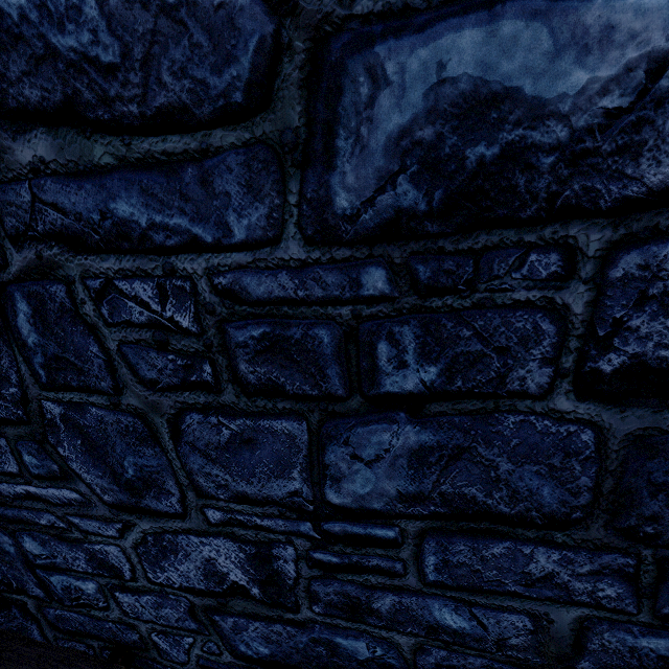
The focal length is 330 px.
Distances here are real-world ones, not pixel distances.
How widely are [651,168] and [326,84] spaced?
0.96 metres

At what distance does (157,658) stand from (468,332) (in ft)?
11.2

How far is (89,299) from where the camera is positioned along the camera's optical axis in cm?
151

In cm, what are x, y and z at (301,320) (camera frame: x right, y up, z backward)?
(-13, 6, -132)

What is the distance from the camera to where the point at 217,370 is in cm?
150

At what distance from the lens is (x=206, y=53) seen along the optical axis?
1.07 meters

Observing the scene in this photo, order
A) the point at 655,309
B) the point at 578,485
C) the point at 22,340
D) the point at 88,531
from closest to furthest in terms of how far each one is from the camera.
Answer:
the point at 655,309 < the point at 578,485 < the point at 22,340 < the point at 88,531

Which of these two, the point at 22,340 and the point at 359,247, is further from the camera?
the point at 22,340

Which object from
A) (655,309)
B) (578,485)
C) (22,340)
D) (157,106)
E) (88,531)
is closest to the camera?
(655,309)

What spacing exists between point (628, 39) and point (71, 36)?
66.4 inches

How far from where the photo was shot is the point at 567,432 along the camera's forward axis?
49.3 inches

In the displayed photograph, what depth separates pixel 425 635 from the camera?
183cm

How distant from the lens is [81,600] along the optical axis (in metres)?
2.53

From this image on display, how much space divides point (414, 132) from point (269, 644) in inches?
117

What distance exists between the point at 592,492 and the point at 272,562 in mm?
1625

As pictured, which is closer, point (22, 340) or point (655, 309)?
point (655, 309)

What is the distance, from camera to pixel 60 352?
1.67 metres

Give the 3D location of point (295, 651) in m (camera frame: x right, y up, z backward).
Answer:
(-0.25, -2.05, -2.16)

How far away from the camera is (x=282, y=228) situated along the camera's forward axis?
3.98ft

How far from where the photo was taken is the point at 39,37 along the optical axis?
1159mm

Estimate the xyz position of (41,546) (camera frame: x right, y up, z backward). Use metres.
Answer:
(-2.08, -1.50, -2.37)

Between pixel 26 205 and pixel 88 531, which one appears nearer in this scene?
pixel 26 205

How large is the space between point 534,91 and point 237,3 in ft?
2.97
